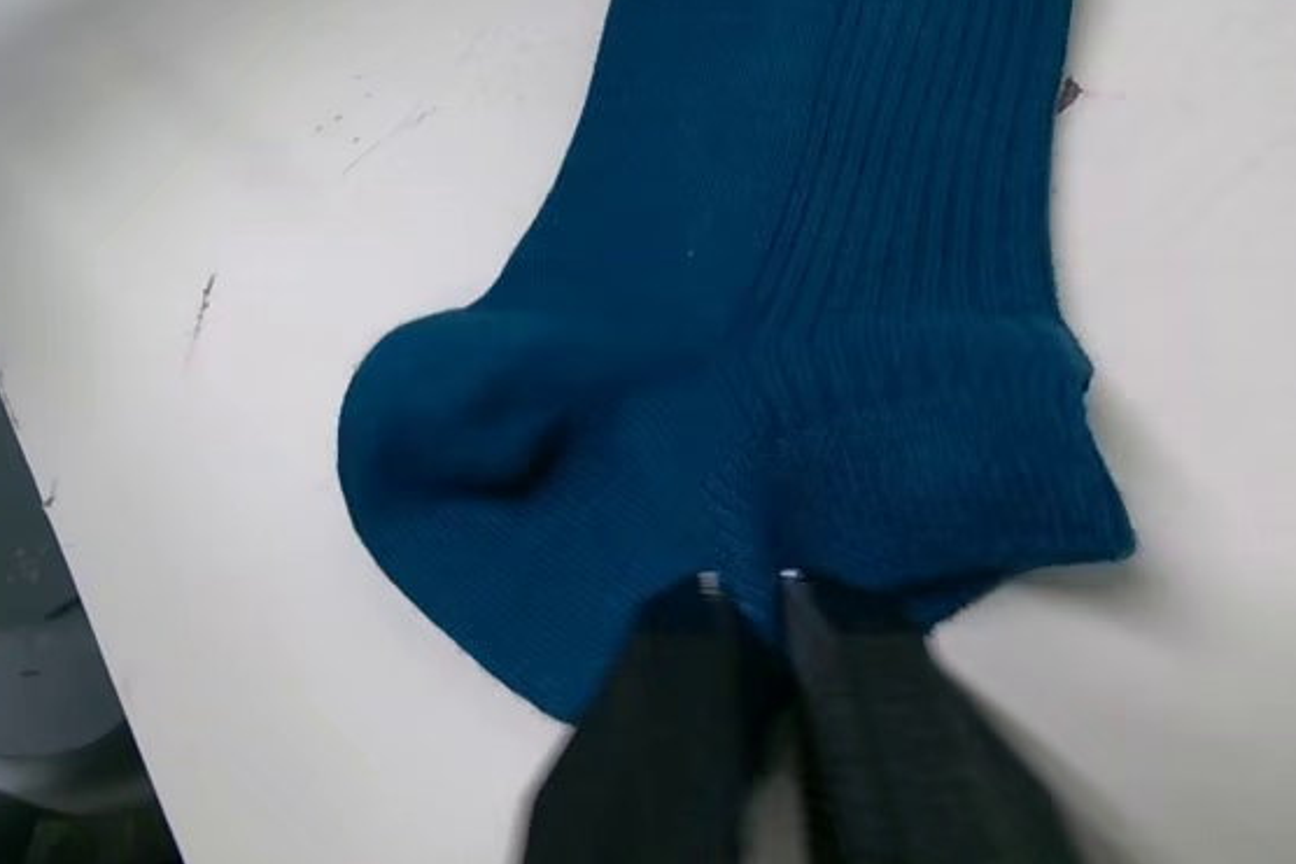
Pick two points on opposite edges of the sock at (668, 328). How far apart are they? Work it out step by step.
Physical size ≈ 9.4 cm
Endpoints: (367, 358), (1054, 290)
Apparent size = √((1054 − 367)² + (358 − 290)²) = 690 px
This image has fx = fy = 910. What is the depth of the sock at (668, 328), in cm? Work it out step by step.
Depth = focal length × physical size / apparent size = 910 × 9.4 / 690 = 12.4 cm
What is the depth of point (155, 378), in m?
0.162
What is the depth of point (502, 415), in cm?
12.2
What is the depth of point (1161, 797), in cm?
8.7
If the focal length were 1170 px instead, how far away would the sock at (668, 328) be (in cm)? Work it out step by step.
Depth = focal length × physical size / apparent size = 1170 × 9.4 / 690 = 15.9 cm
